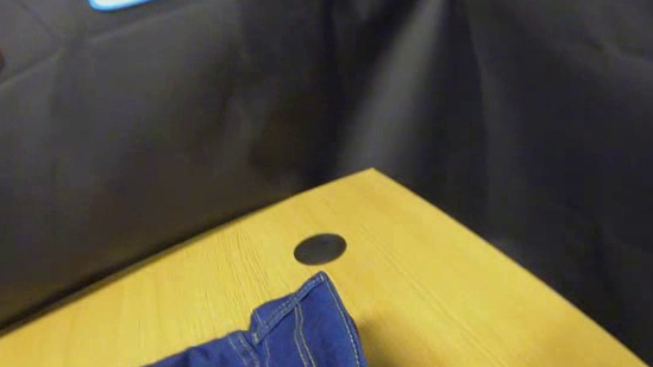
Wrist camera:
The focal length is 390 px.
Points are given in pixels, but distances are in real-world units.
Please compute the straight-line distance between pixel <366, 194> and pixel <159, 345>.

29.8 centimeters.

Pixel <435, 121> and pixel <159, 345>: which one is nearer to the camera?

Pixel <159, 345>.

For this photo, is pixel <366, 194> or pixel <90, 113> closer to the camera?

Pixel <90, 113>.

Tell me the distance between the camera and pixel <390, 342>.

24.2 centimeters.

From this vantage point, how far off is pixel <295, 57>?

41.0 centimeters.

